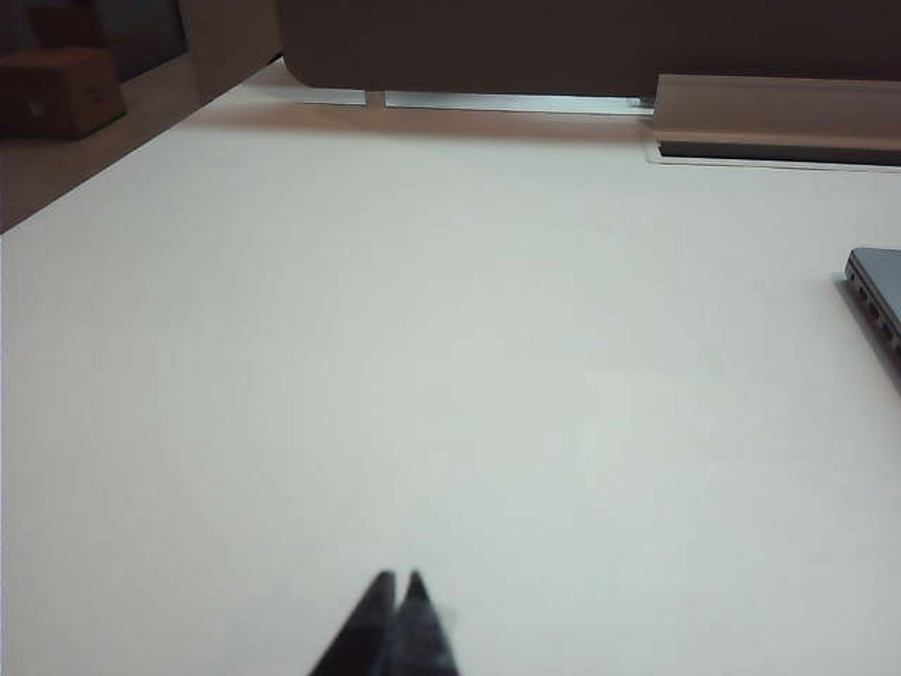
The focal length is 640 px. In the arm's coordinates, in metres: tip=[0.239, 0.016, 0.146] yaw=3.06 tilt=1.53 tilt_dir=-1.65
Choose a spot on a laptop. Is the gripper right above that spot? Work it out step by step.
Laptop: at (874, 268)
Spot straight below the gripper: below the picture
Offset right in the picture ~ 0.258 m
Offset up in the picture ~ 0.303 m
Picture right, in the arm's axes = (cos(yaw), sin(yaw)) = (cos(3.06), sin(3.06)) = (-0.997, 0.082)
Picture up, in the arm's axes = (-sin(yaw), cos(yaw)) = (-0.082, -0.997)
Move = offset right * picture right + offset up * picture up = 0.258 * (-0.997, 0.082) + 0.303 * (-0.082, -0.997) = (-0.282, -0.281) m
New position = tip + move = (0.239, 0.016) + (-0.282, -0.281) = (-0.043, -0.265) m
Length of the move = sqrt((-0.282)**2 + (-0.281)**2) = 0.398 m
Lined up (within 0.02 m)? 0.398 >= 0.02, so no
